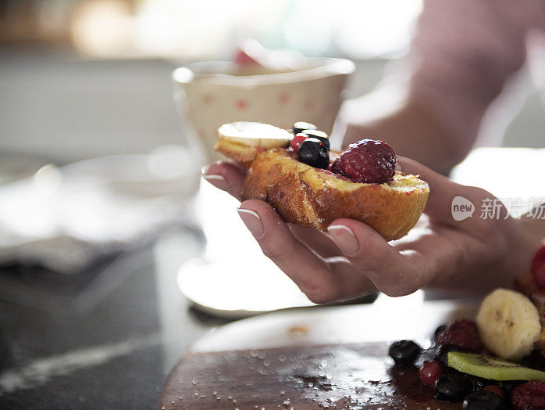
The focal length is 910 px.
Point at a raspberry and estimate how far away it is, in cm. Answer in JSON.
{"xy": [366, 162], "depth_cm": 37.9}
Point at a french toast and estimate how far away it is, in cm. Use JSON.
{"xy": [325, 190], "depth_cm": 38.4}
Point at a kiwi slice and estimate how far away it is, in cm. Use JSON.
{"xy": [496, 368], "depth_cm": 40.9}
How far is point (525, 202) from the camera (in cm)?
42.1
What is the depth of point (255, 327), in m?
0.49
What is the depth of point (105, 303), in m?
0.55
